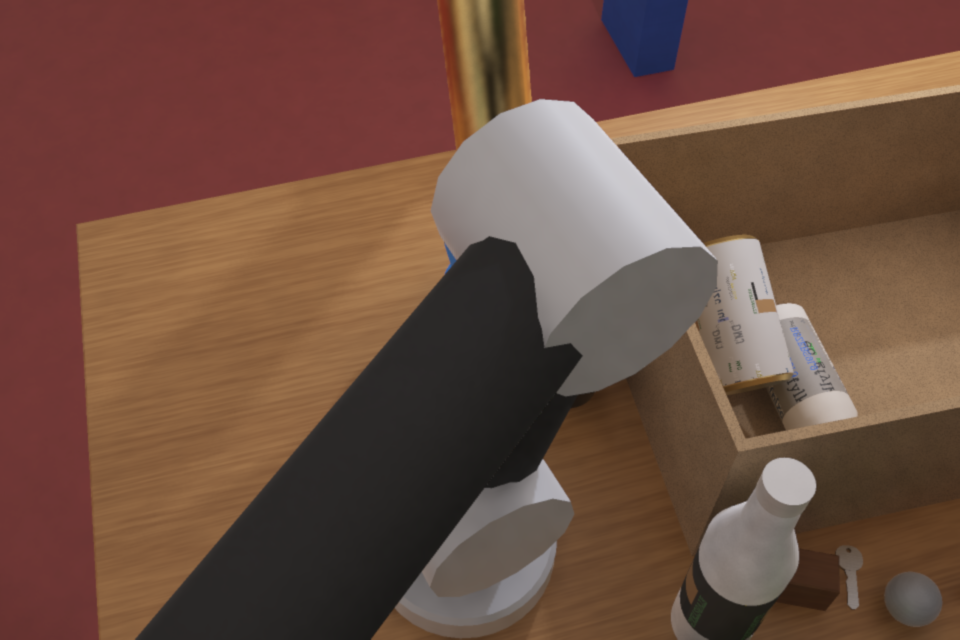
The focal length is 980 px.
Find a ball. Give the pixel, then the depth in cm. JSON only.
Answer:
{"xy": [913, 599], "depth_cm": 71.7}

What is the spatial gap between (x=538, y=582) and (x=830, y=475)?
0.741ft

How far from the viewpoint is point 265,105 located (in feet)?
7.065

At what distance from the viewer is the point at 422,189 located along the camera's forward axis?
1.012 meters

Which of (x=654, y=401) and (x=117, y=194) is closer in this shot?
(x=654, y=401)

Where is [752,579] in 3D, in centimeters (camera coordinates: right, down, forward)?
(17.0, 16.2, 61.0)

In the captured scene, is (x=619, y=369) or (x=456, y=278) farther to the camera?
(x=619, y=369)

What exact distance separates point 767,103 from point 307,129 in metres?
1.241

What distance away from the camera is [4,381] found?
172.3cm

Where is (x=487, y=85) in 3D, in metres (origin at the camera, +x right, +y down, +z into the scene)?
(0.006, -0.173, 0.724)

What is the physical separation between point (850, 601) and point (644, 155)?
391mm

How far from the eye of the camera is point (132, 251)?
960mm

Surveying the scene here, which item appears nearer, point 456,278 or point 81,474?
point 456,278

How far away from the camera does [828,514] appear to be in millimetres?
768

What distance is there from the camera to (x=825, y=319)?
0.911 m

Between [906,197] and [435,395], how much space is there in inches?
27.01

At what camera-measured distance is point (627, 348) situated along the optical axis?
0.519m

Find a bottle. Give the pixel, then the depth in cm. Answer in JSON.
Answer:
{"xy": [745, 558], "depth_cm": 60.4}

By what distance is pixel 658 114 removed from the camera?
1081mm
